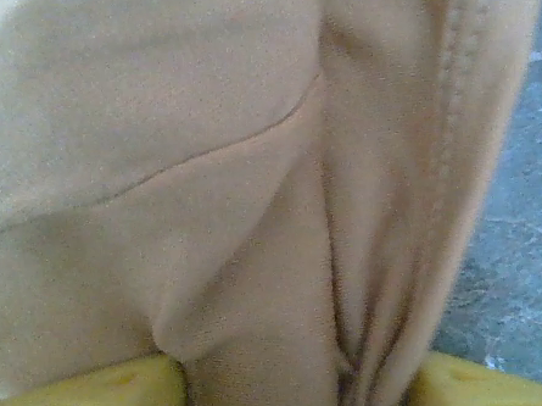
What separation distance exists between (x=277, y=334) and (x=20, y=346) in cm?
5.0

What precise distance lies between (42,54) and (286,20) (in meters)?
0.04

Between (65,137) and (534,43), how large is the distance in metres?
0.08

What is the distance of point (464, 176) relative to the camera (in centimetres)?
8.0

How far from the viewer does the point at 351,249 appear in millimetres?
90

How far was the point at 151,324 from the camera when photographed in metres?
0.09

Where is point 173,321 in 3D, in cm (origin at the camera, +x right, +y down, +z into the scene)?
(-1.8, 2.2, 8.9)

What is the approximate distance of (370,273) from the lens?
0.295 feet

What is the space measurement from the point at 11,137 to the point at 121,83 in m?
0.02

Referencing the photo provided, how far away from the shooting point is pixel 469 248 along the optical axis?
0.09m

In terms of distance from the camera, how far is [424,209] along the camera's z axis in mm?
85

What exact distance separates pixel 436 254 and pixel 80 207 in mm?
64

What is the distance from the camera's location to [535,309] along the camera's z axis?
0.09m

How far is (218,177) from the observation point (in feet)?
0.28

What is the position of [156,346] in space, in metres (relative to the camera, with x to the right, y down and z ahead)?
(-0.022, 0.028, 0.093)

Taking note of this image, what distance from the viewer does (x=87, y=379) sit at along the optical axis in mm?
80

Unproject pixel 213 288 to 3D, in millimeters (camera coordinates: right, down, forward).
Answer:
(-11, 16, 90)

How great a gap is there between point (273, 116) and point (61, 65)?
1.50 inches
